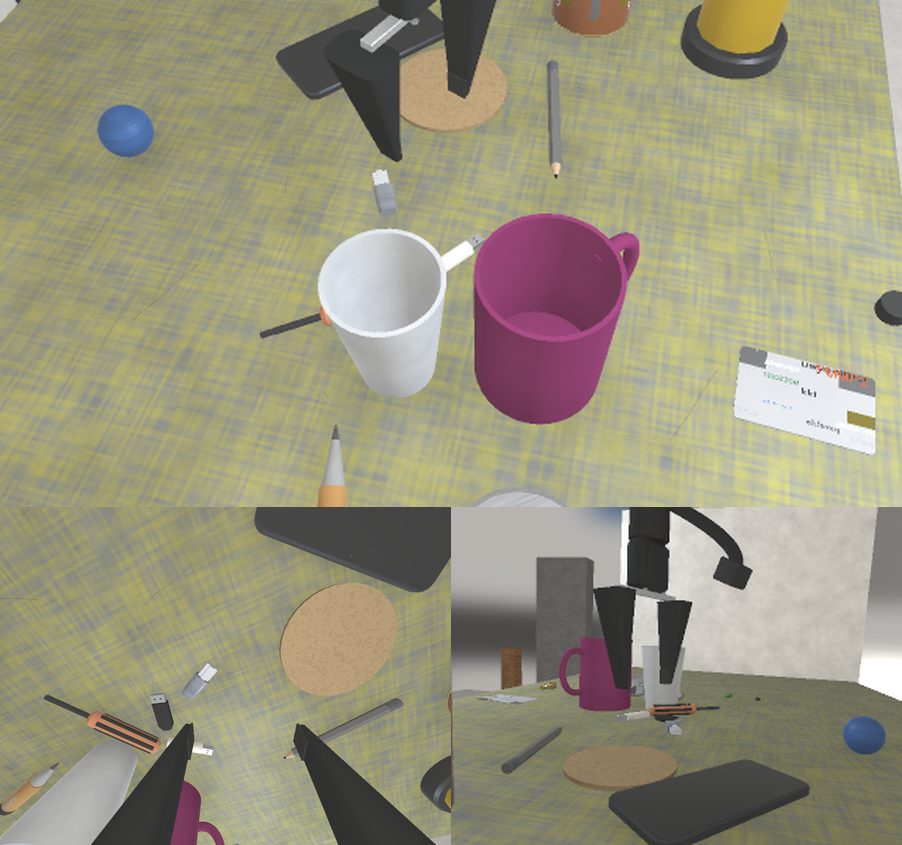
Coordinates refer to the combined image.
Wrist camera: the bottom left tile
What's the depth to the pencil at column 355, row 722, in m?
Roughly 0.20 meters.
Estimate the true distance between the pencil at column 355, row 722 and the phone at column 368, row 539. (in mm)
166 millimeters or so.
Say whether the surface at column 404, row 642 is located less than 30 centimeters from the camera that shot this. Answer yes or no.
Yes.
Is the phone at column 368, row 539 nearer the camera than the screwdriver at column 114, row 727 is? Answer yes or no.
Yes.
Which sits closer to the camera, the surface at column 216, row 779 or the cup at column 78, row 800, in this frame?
The cup at column 78, row 800 sits closer.
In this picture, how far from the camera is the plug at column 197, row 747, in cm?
Somewhere near 21 centimeters.
